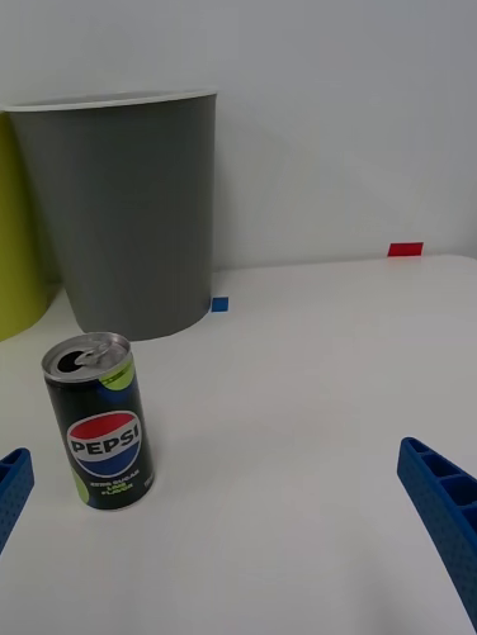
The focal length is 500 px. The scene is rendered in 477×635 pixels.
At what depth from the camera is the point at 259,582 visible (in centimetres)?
26.7

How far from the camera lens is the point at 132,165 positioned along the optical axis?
41.7 cm

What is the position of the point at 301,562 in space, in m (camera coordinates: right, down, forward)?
(0.035, 0.136, 0.277)

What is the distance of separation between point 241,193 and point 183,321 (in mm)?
200

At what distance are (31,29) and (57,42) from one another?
0.099 ft

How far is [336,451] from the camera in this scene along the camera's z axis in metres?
0.353

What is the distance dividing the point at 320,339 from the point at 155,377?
0.165 m

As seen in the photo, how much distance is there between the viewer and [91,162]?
0.410m

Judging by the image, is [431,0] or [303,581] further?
[431,0]

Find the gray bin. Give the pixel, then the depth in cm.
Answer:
(123, 211), 43.9 cm

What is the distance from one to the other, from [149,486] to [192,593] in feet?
0.263

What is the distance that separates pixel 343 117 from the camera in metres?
0.588

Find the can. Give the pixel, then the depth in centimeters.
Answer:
[100,422], 28.1 centimeters

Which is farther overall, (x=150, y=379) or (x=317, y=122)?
(x=317, y=122)

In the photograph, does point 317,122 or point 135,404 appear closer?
point 135,404

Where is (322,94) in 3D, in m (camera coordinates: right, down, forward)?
(0.096, -0.256, 0.574)

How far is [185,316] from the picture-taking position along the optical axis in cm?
52.4

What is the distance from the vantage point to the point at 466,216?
0.654m

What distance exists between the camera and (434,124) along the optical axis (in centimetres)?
59.7
